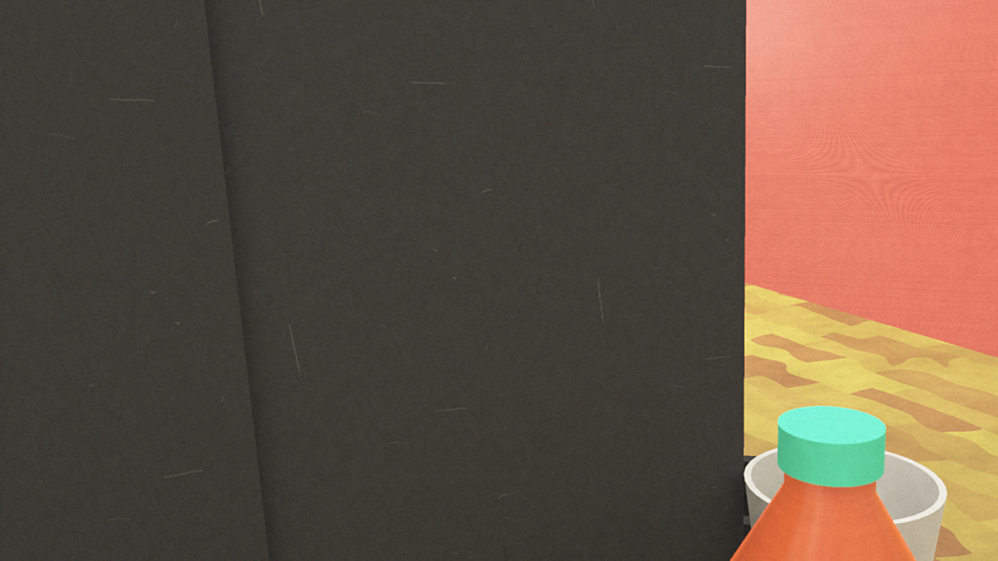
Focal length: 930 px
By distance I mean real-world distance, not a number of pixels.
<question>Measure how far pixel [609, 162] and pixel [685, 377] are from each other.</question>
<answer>Looks like 11cm.</answer>
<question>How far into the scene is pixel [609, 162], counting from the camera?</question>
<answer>It's about 39cm away.</answer>
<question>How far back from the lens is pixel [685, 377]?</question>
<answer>42cm from the camera.</answer>
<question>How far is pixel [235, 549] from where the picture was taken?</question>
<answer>35cm.</answer>
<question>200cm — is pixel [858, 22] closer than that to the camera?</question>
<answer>nope</answer>
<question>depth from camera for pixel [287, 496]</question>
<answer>Roughly 36cm from the viewpoint.</answer>
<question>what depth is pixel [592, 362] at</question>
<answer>Approximately 40cm.</answer>
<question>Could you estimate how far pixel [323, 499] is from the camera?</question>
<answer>Estimated at 37cm.</answer>
